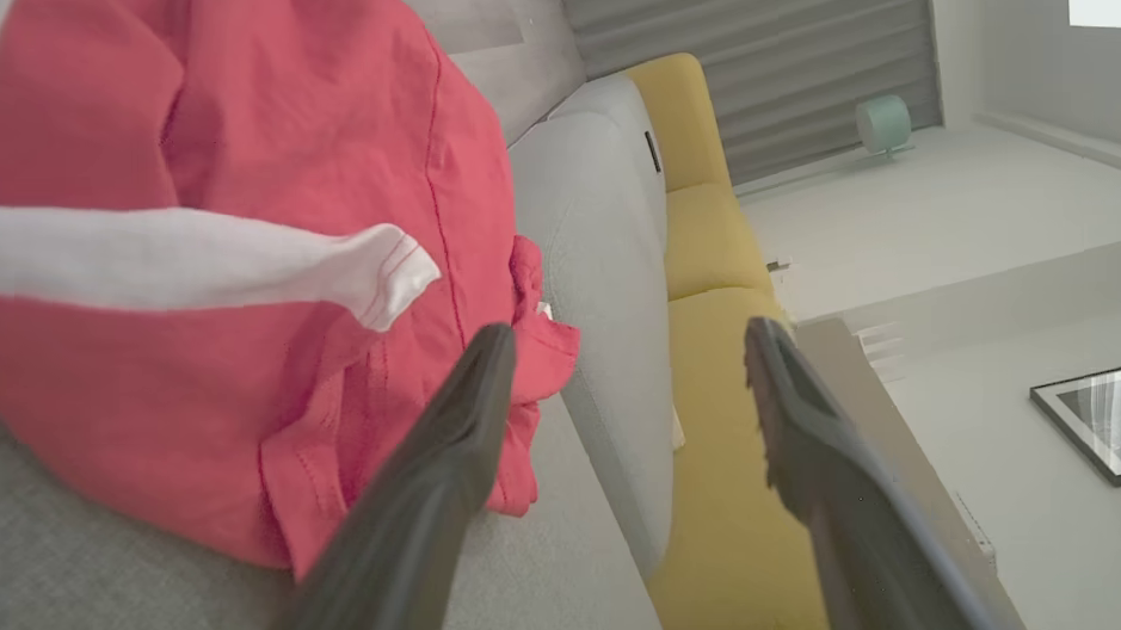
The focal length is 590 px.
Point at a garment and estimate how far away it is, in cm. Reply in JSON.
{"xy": [220, 130], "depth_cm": 13.7}
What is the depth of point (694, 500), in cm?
105.9
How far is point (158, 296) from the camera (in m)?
0.125
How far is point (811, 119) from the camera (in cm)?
368.7
